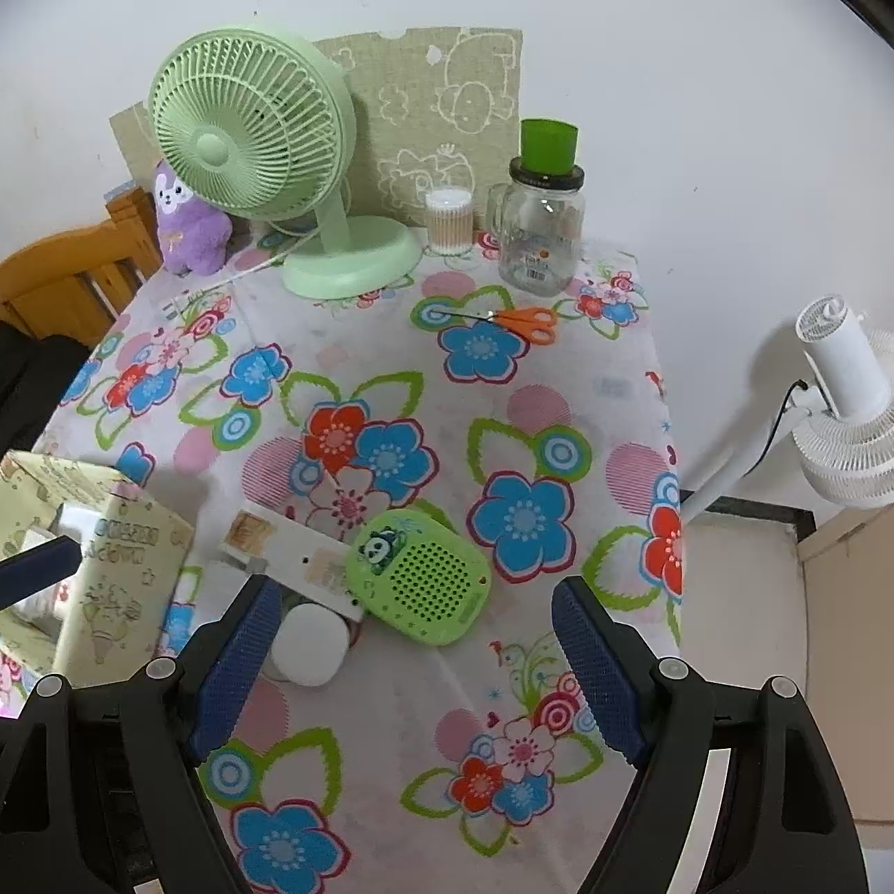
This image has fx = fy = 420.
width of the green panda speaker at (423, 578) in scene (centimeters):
9.3
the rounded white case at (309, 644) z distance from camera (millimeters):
250
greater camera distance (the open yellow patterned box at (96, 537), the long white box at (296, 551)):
long white box
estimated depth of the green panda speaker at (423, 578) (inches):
10.4
